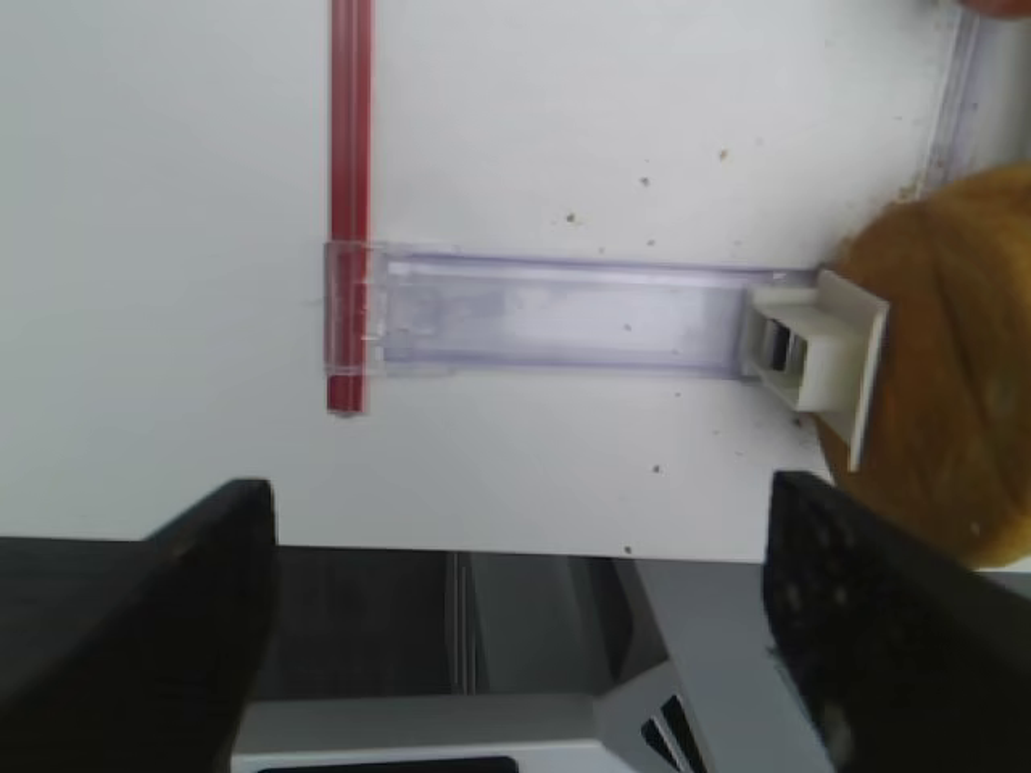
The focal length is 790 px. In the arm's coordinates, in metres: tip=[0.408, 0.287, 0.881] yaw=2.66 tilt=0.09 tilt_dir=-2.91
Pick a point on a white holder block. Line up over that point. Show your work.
White holder block: pixel (811, 338)
Going straight down, the gripper lands at: (489, 320)
Gap right in the image ≈ 0.076 m
Gap up in the image ≈ 0.007 m (as if seen from straight overhead; perspective puts the point's pixel below the landing spot)
Image right, in the arm's axes = (cos(yaw), sin(yaw)) = (cos(2.66), sin(2.66)) = (-0.886, 0.463)
Image up, in the arm's axes = (-sin(yaw), cos(yaw)) = (-0.463, -0.886)
Move = gap right × image right + gap up × image up = 0.076 × (-0.886, 0.463) + 0.007 × (-0.463, -0.886) = (-0.071, 0.029) m
Target = tip + move = (0.408, 0.287) + (-0.071, 0.029) = (0.337, 0.316) m
Length of the move = √((-0.071)² + 0.029²) = 0.077 m
Lined up already (within 0.02 m)? 0.077 ≥ 0.02, so no
